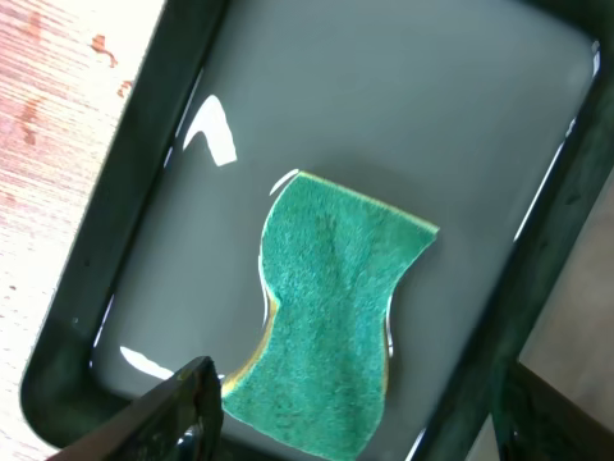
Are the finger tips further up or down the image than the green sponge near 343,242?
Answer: down
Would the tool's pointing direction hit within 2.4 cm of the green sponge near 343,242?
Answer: yep
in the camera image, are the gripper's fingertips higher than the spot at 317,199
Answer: nope
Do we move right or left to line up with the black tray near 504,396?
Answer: right
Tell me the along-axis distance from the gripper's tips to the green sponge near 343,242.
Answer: about 8.4 cm
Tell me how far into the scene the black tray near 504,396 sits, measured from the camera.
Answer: about 8.6 cm
